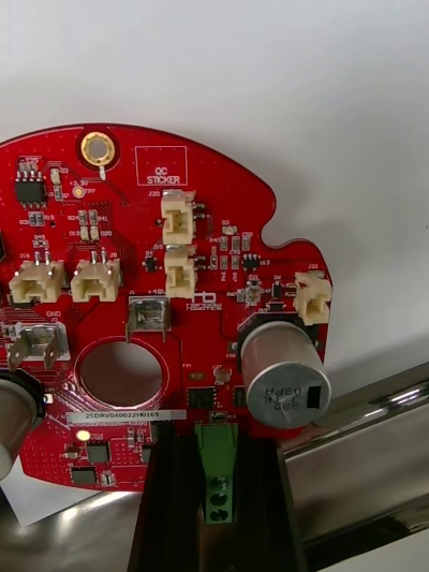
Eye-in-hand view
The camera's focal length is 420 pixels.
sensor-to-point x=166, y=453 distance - 10.6cm
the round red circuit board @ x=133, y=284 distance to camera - 9.4cm
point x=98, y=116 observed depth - 9.1cm
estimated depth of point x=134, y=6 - 8.4cm
